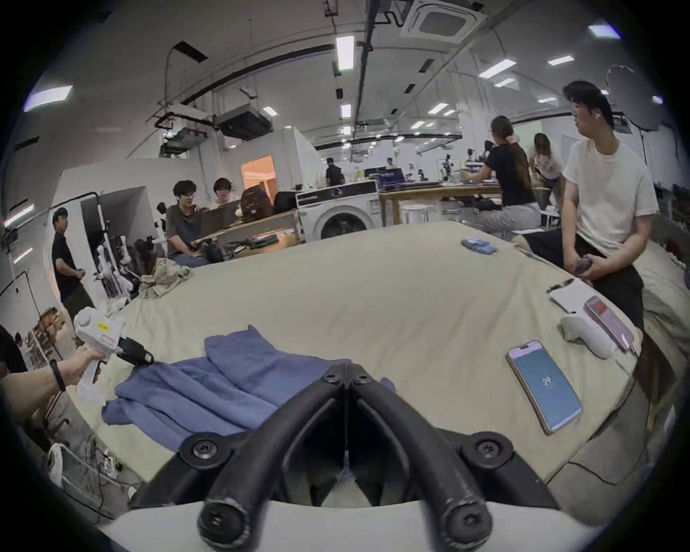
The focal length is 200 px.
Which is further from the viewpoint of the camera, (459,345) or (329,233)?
(329,233)

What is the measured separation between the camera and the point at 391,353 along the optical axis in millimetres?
301

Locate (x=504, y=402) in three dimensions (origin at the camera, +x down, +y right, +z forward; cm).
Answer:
(15.8, 20.0, 17.1)

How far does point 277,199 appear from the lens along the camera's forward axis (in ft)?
4.825

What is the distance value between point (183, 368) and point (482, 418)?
0.504 m

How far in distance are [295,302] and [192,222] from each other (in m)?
1.883

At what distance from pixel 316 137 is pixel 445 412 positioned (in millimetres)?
8640

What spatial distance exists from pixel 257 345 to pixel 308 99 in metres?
8.593

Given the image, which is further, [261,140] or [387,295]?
[261,140]

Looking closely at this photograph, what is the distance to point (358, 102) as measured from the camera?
4.954m

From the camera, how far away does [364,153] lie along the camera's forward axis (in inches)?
280.58

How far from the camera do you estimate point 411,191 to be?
1311mm

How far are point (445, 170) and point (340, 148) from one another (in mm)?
4027

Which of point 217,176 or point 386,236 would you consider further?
point 217,176

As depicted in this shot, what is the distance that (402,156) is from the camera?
22.434 ft

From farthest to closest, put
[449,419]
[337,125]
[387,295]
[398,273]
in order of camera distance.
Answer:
[337,125] → [398,273] → [387,295] → [449,419]

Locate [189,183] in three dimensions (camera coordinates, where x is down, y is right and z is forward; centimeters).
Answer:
(-84.0, -141.4, 137.7)

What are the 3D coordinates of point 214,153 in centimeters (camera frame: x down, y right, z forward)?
(-363.1, -387.6, 452.0)

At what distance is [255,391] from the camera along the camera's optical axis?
10.14 inches

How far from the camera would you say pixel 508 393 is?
179mm

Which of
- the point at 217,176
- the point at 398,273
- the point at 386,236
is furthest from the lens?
the point at 217,176

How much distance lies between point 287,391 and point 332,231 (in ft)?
4.376

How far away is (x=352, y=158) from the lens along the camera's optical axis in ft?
23.578
